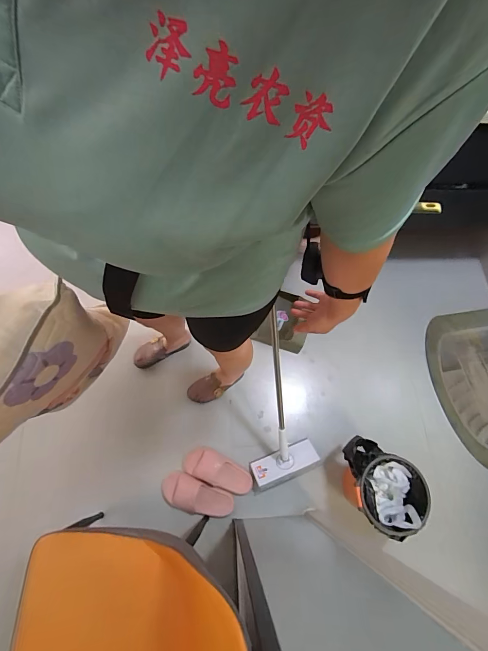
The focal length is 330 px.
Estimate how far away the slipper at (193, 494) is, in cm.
115.8
